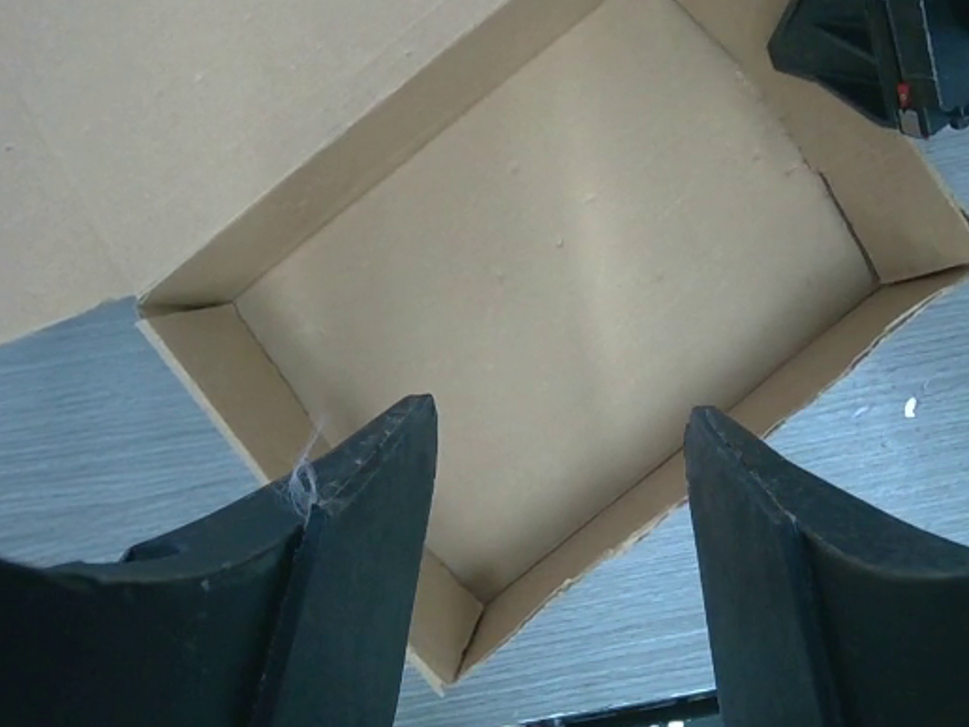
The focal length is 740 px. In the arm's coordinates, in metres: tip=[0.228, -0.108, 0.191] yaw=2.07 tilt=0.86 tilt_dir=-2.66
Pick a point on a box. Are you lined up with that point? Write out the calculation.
Box: at (457, 136)
Spot straight below the gripper: (547, 351)
Offset right in the picture ≈ -0.041 m
Offset up in the picture ≈ 0.095 m
Picture right, in the arm's axes = (cos(yaw), sin(yaw)) = (cos(2.07), sin(2.07)) = (-0.479, 0.878)
Picture up, in the arm's axes = (-sin(yaw), cos(yaw)) = (-0.878, -0.479)
Move = offset right * picture right + offset up * picture up = -0.041 * (-0.479, 0.878) + 0.095 * (-0.878, -0.479) = (-0.064, -0.082) m
Target = tip + move = (0.228, -0.108) + (-0.064, -0.082) = (0.164, -0.190) m
Distance to move = sqrt((-0.064)^2 + (-0.082)^2) = 0.104 m
Lined up (within 0.02 m)? 0.104 >= 0.02, so no
